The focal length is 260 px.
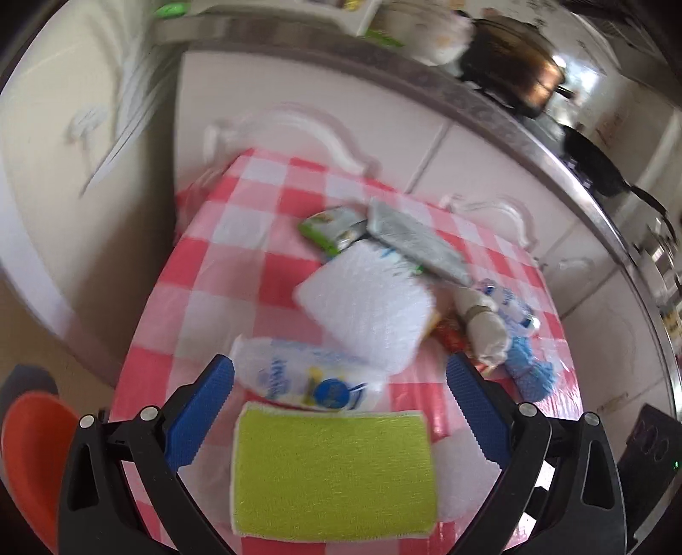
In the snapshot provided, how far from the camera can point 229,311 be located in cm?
19.3

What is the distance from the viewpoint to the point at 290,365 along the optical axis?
0.145m

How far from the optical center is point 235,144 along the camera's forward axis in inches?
13.25

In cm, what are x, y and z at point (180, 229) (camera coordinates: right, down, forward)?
(-30.3, -9.9, 41.7)

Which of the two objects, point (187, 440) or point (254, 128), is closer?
point (187, 440)

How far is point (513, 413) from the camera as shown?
0.213 feet

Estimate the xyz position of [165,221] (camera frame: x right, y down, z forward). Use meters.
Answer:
(-0.443, -0.151, 0.533)

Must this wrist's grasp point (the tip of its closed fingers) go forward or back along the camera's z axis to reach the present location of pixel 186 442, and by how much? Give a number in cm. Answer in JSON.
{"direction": "back", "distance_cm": 6.7}

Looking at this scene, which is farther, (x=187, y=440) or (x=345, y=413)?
(x=345, y=413)

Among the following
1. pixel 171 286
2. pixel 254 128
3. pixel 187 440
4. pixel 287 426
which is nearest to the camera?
pixel 187 440

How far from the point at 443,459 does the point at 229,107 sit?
0.483m

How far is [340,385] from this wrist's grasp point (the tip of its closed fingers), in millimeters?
32

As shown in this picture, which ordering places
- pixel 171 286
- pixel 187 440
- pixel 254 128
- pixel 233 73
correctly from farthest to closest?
pixel 254 128 > pixel 233 73 > pixel 171 286 > pixel 187 440

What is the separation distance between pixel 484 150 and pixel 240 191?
1.194ft

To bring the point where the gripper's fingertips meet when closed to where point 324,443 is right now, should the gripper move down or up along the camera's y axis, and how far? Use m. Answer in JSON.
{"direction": "down", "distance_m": 0.057}

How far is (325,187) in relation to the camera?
1.092 ft

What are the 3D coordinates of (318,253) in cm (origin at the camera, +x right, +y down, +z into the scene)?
(-2.4, -2.9, 26.1)

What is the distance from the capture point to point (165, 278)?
185 mm

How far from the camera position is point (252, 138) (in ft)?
1.091

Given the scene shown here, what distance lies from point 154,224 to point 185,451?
601 millimetres

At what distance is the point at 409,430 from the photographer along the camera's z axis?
0.471ft

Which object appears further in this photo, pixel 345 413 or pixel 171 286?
pixel 171 286

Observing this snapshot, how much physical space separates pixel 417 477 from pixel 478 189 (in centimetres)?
43.5

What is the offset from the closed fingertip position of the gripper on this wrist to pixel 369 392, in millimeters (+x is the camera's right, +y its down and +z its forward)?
(17, 34, 24)

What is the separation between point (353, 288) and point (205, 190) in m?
0.333

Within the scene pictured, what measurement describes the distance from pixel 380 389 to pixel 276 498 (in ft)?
0.317

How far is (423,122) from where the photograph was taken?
313 mm
